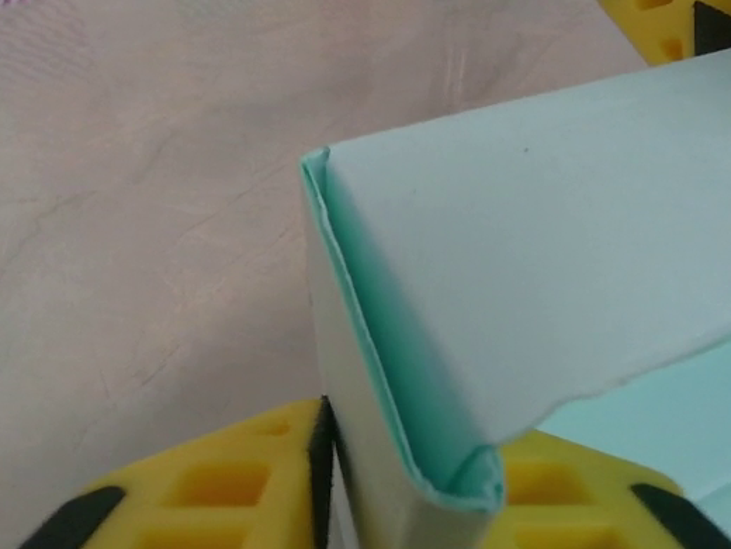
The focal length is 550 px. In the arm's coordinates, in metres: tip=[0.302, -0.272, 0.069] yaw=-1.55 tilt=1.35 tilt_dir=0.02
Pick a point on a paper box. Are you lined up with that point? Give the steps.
Paper box: at (534, 234)
Where the gripper would land if it went straight down: (376, 430)
Offset right in the image ≈ 0.017 m
Offset up in the image ≈ -0.007 m, ignoring height (the point only appears above the landing spot because of the viewpoint)
Image right, in the arm's axes = (cos(yaw), sin(yaw)) = (cos(-1.55), sin(-1.55)) = (0.021, -1.000)
Image up, in the arm's axes = (-sin(yaw), cos(yaw)) = (1.000, 0.021)
Move = offset right × image right + offset up × image up = 0.017 × (0.021, -1.000) + (-0.007) × (1.000, 0.021) = (-0.007, -0.017) m
New position = tip + move = (0.302, -0.272) + (-0.007, -0.017) = (0.295, -0.289) m
Length of the move = √((-0.007)² + (-0.017)²) = 0.018 m
Lined up (within 0.02 m)? 0.018 < 0.02, so yes
